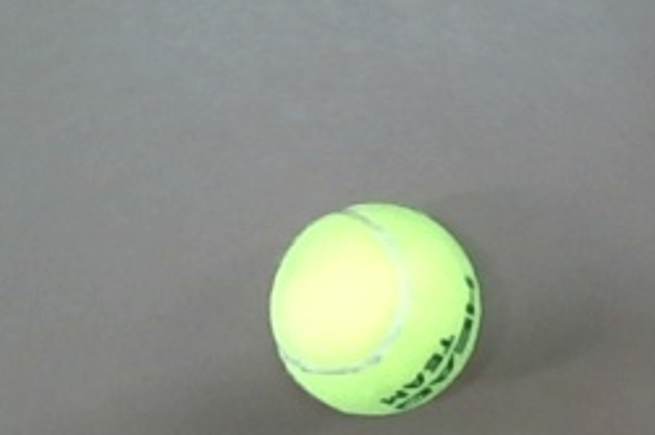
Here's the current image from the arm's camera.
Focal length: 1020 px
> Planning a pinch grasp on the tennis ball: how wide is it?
The width across the tennis ball works out to 6.4 cm.
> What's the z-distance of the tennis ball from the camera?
The tennis ball is at a depth of 29.6 cm.
